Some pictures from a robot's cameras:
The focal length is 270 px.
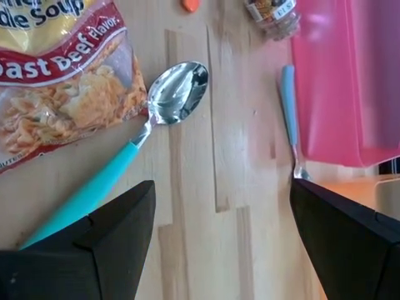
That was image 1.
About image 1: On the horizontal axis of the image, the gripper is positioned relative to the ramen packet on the right.
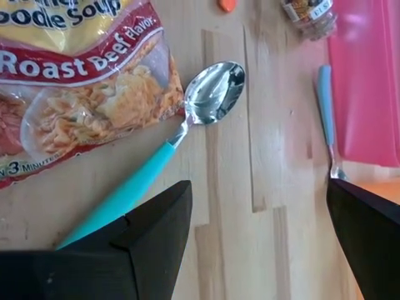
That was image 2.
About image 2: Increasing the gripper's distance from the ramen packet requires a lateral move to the right.
